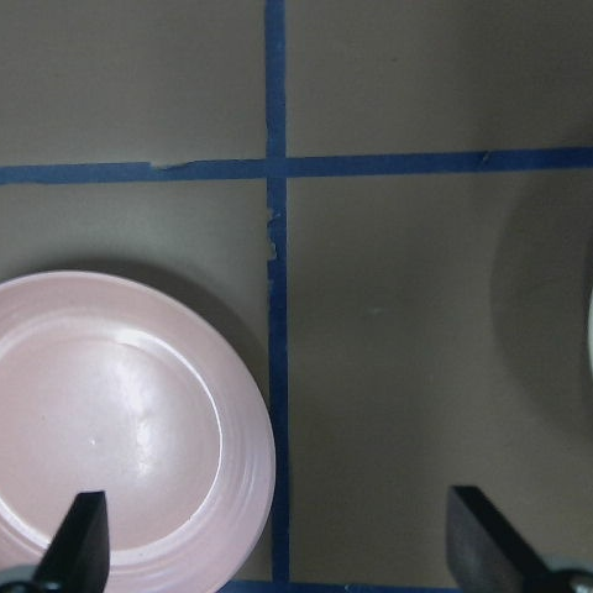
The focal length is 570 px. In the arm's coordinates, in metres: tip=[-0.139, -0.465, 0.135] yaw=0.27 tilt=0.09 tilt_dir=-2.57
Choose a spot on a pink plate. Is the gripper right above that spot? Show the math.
Pink plate: at (66, 383)
Where the gripper would land: (279, 365)
Offset right in the picture ≈ -0.118 m
Offset up in the picture ≈ -0.010 m
Picture right, in the arm's axes = (cos(yaw), sin(yaw)) = (cos(0.27), sin(0.27)) = (0.964, 0.267)
Picture up, in the arm's axes = (-sin(yaw), cos(yaw)) = (-0.267, 0.964)
Move = offset right * picture right + offset up * picture up = -0.118 * (0.964, 0.267) + (-0.010) * (-0.267, 0.964) = (-0.111, -0.041) m
New position = tip + move = (-0.139, -0.465) + (-0.111, -0.041) = (-0.250, -0.506) m
Distance to move = sqrt((-0.111)^2 + (-0.041)^2) = 0.118 m
Lined up (within 0.02 m)? 0.118 >= 0.02, so no
